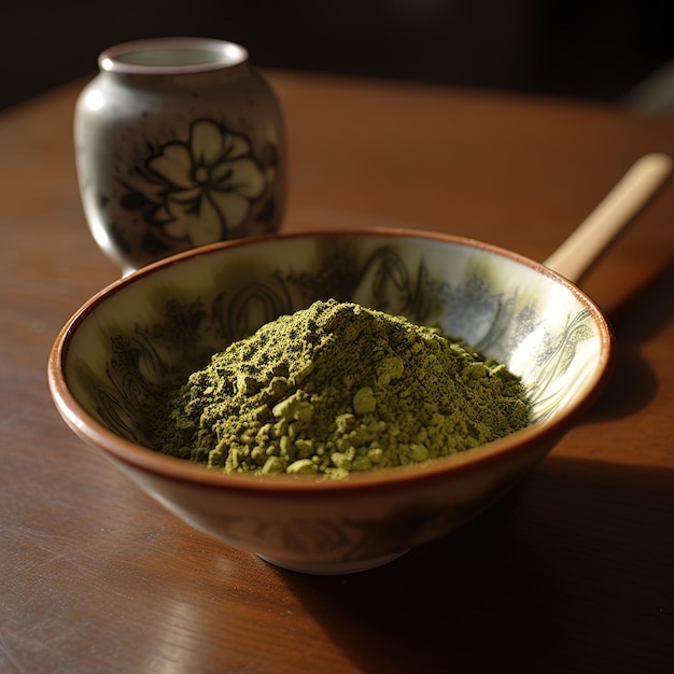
The ceramic jar at (178, 148) — how wide is it in reality (metres)? Just the number.
0.067
Which has the lower depth value, the brown rim of bowl at (319, 486) or the ceramic jar at (178, 148)?
brown rim of bowl
Report the longest visible dimension of the brown rim of bowl at (319, 486). (in metres) Just the number.
0.112
How far is the powder clump at (340, 396) from where the picture was taken (metres)? Just the number.
0.293
